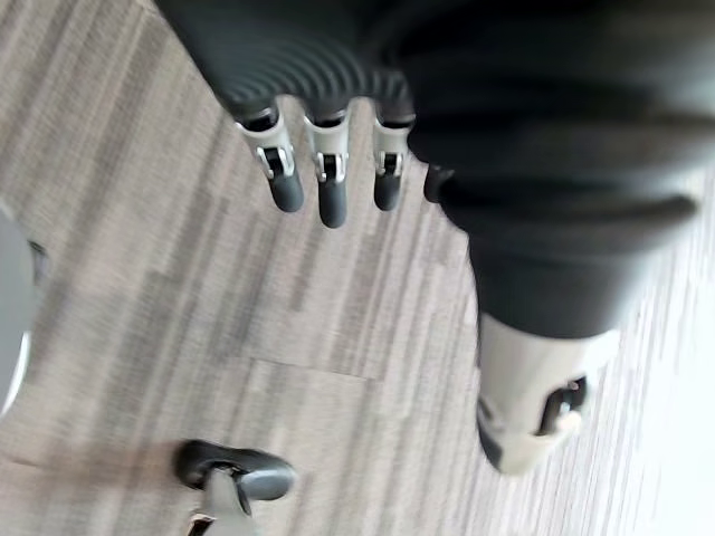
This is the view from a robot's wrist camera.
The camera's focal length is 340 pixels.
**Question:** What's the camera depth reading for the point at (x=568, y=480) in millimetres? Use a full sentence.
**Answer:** The z-distance from the camera to the point at (x=568, y=480) is 1060 mm.

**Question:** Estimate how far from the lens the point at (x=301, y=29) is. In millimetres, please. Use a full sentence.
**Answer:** Measured from the camera, the point at (x=301, y=29) is 62 mm away.

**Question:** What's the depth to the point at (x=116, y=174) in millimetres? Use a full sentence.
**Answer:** The z-distance from the camera to the point at (x=116, y=174) is 510 mm.

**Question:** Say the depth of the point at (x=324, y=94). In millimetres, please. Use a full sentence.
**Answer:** The image puts the point at (x=324, y=94) at a depth of 80 mm.

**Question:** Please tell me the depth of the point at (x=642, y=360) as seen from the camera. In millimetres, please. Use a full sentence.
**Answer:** In this image, the depth of the point at (x=642, y=360) is roughly 1280 mm.

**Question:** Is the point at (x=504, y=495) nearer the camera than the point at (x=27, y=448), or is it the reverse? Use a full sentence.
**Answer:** Weighing the point at (x=504, y=495) against the point at (x=27, y=448) for camera distance, the nearer is the point at (x=27, y=448).

